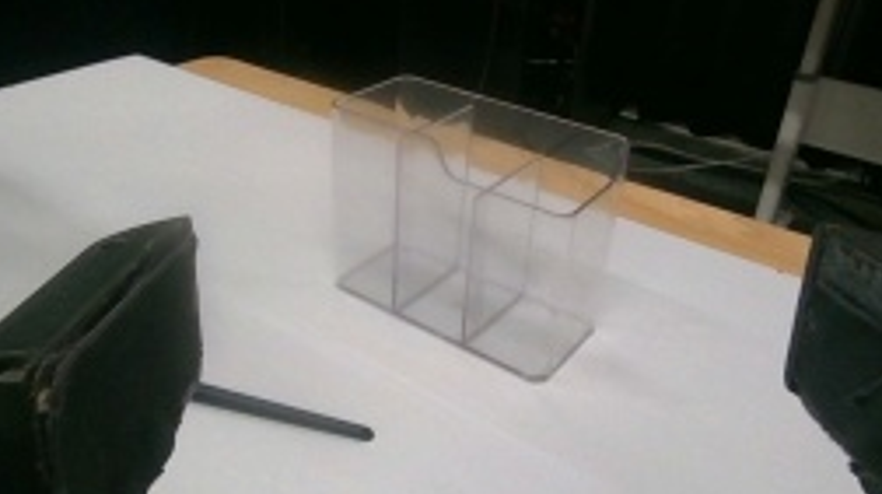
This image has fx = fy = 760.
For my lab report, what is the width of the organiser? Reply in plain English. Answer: Best guess: 0.133 m.
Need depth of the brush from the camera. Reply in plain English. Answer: About 0.315 m from the camera.
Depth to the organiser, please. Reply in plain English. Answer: 0.326 m, roughly.
